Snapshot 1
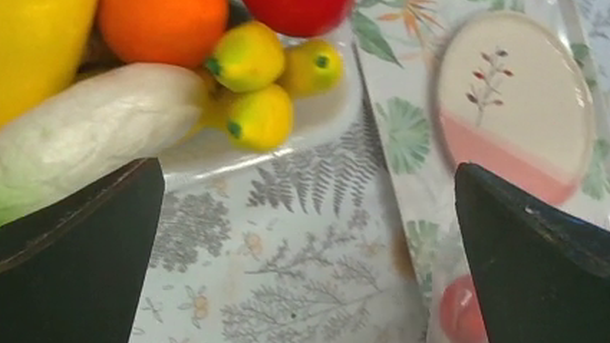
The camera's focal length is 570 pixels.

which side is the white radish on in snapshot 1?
Left
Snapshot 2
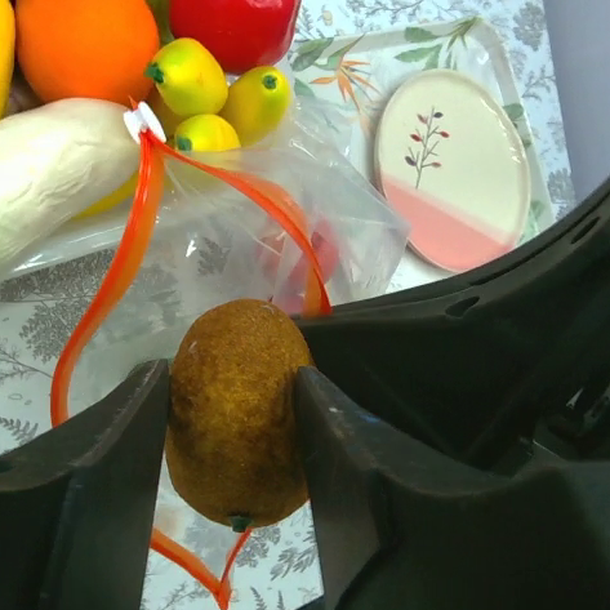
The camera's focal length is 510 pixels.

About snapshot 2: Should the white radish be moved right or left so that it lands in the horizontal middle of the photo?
Right
